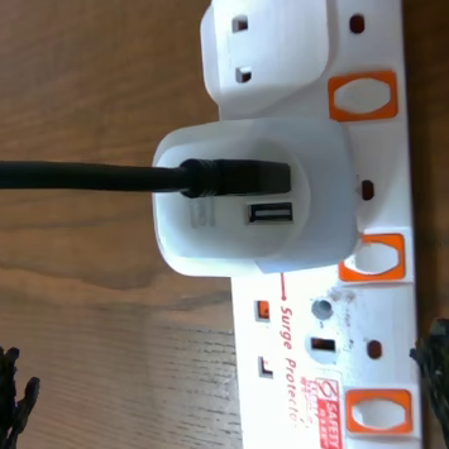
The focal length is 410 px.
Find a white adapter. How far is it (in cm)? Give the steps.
Position in the image: (229, 235)
Edge pixels: (153, 205), (354, 188)
Size in pixels = sqrt((354 - 153)^2 + (205 - 188)^2) = 202 px
Real size ≈ 6.5 cm
Depth = focal length * real size / size in pixels = 410 * 6.5 / 202 = 13.2 cm
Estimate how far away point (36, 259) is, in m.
0.258
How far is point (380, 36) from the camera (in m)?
0.134
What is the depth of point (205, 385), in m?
0.205
